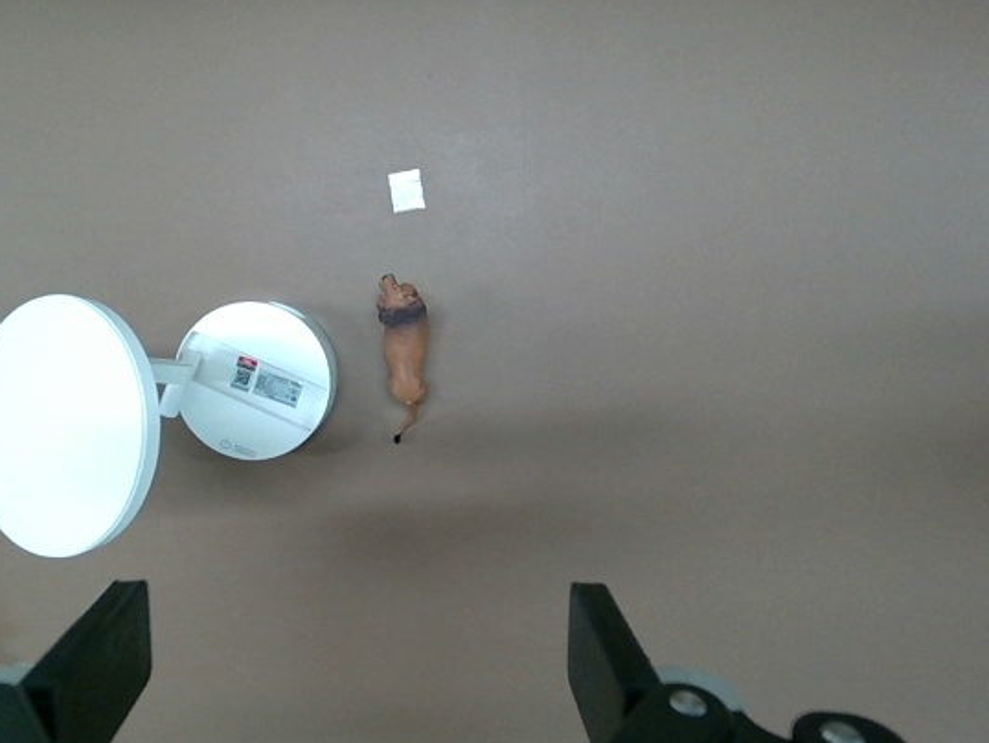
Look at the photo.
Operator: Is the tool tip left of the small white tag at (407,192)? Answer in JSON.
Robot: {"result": true}
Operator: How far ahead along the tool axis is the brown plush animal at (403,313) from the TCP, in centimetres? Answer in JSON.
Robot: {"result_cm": 31.4}
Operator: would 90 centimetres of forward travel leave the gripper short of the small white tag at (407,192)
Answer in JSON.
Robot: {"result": false}
